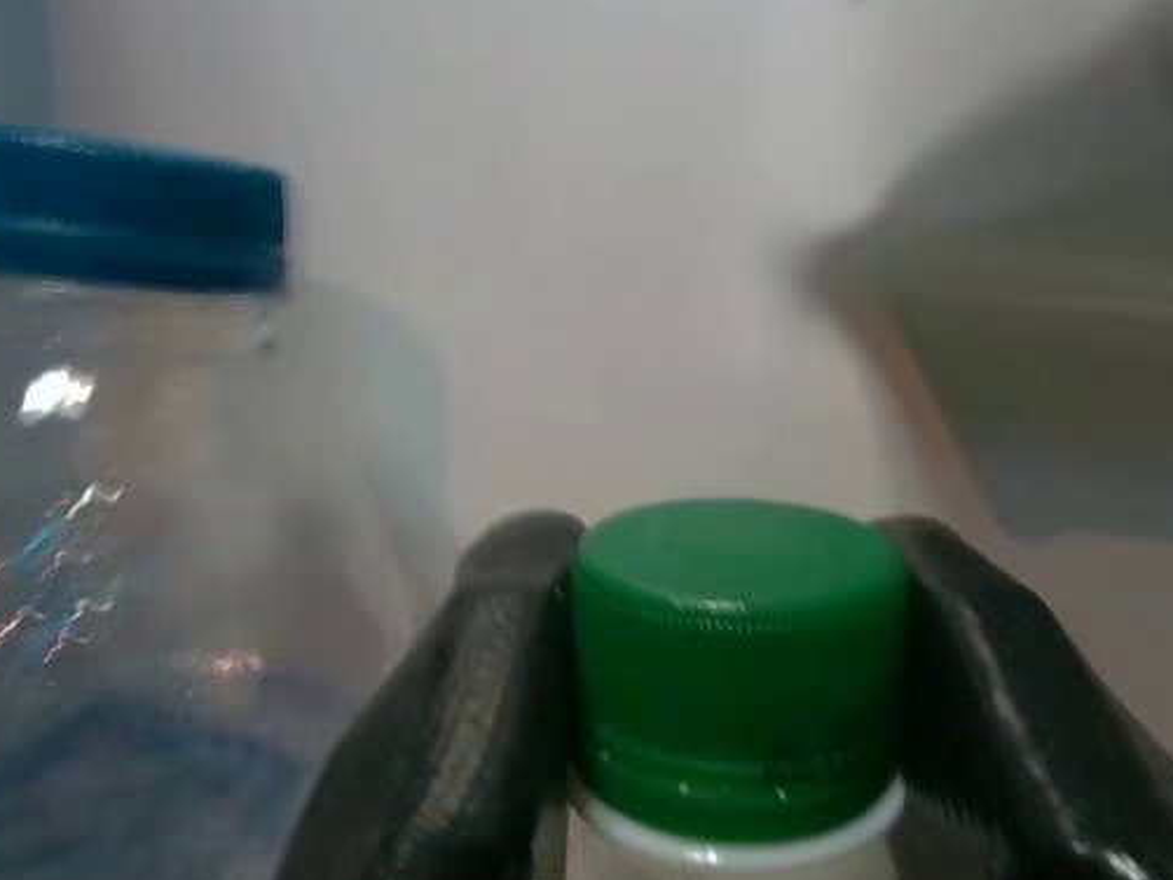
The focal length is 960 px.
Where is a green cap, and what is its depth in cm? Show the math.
Position in the image: (738, 623)
Opposite edges: (579, 671), (902, 671)
Span in pixels = 902 - 579 = 323 px
Actual span ≈ 2.5 cm
Depth = focal length * actual span / span in pixels = 960 * 2.5 / 323 = 7.4 cm
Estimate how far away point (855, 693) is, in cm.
7.1
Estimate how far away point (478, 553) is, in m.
0.09
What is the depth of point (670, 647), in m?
0.07
